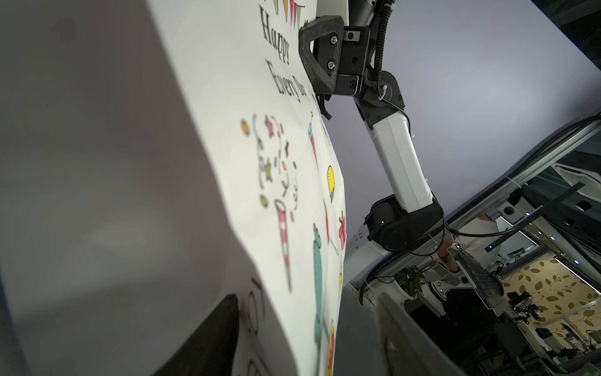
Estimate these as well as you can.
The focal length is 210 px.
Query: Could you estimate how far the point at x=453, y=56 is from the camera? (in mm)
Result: Approximately 578 millimeters.
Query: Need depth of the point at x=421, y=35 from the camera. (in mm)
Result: About 580 millimeters.
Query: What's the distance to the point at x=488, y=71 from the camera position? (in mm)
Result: Looks like 571 millimeters.
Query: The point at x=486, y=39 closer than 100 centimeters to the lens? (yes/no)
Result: yes
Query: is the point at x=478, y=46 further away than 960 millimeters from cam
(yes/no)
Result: no
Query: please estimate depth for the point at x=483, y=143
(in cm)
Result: Roughly 62.1 centimeters from the viewpoint.
